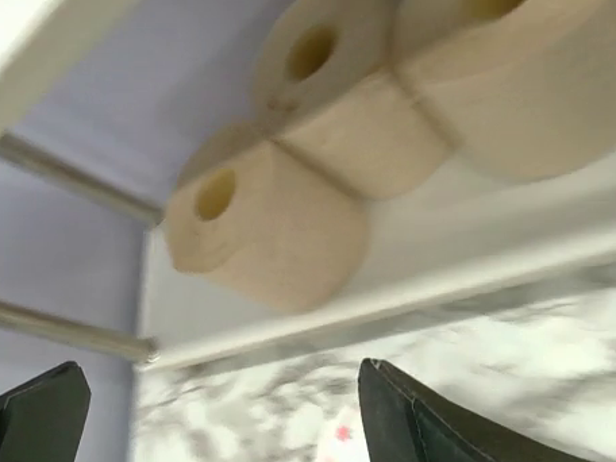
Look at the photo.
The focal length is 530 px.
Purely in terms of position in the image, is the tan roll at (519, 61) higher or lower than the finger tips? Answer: higher
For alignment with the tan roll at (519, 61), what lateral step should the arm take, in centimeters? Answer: 13.0 cm to the right
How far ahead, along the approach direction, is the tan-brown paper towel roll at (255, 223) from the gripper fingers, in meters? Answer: 0.175 m
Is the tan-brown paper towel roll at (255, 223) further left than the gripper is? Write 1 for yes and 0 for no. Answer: 0
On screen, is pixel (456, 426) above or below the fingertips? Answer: below
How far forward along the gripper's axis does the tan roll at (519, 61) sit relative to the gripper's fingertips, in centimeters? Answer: 15.0 cm
